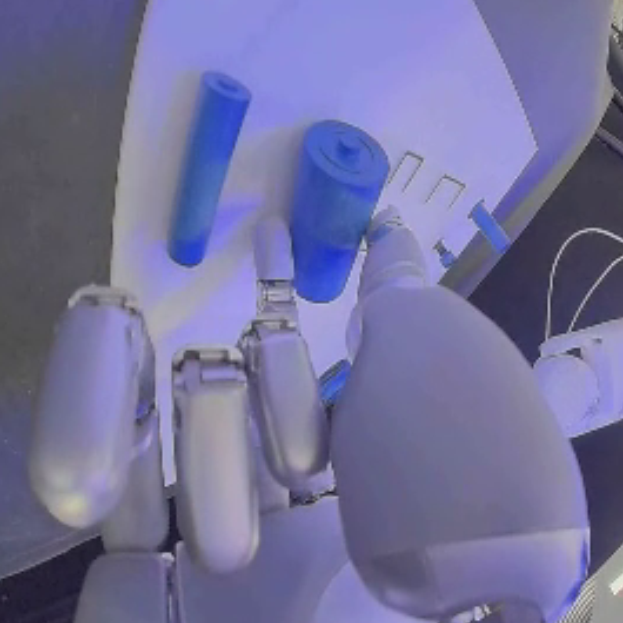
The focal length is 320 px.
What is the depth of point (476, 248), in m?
0.45
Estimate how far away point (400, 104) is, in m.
0.13
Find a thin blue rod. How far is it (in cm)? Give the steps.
Position in the image: (210, 168)
Edge pixels: (187, 263), (228, 75)
Size in pixels = √((228 − 187)² + (263 − 75)²) = 192 px
True size ≈ 4.9 cm
Depth = focal length × true size ÷ size in pixels = 320 × 4.9 ÷ 192 = 8.2 cm
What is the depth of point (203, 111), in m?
0.07
